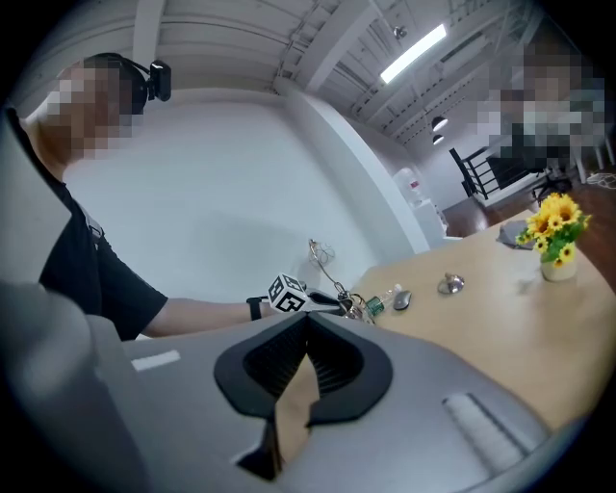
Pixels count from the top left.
The surface at (287,262) appears at a camera distance of 0.722 m.
In this image, the depth of the surface at (216,141) is roughly 0.726 m.
Measured in 3D, the distance from the surface at (266,248) to the surface at (216,141) is 0.789 m.
Between the surface at (376,204) and the surface at (294,289), the one more in the foreground is the surface at (294,289).
The 3D distance between the surface at (287,262) and the surface at (294,289) comes to 0.407 m.
